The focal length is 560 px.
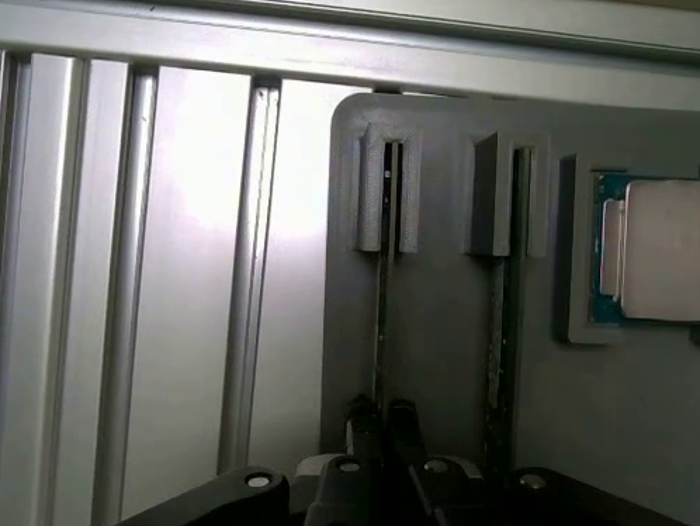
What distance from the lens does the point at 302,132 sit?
0.176 metres

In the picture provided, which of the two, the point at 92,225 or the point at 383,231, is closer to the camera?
the point at 383,231

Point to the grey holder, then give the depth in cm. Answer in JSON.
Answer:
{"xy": [439, 335], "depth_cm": 17.4}

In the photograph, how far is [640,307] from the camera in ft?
0.543

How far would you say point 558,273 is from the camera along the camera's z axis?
0.175 meters

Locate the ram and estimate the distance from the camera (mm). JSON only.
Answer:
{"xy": [378, 315], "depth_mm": 170}

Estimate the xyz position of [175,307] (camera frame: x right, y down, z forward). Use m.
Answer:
(-0.056, 0.014, 0.176)

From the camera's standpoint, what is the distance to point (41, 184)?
172 millimetres

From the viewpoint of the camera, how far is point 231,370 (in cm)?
18.0

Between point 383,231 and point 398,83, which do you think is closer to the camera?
point 383,231

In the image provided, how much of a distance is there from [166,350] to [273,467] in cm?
5.1

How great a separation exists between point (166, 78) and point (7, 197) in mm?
64

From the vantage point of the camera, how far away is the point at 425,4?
0.585 feet

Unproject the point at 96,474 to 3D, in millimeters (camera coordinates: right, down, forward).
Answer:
(-83, 69, 177)

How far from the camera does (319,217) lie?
177 mm

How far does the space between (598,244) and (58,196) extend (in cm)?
16.7

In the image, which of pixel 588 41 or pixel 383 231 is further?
pixel 588 41

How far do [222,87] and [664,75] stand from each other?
0.146m

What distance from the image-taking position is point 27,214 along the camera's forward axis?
17.2 cm
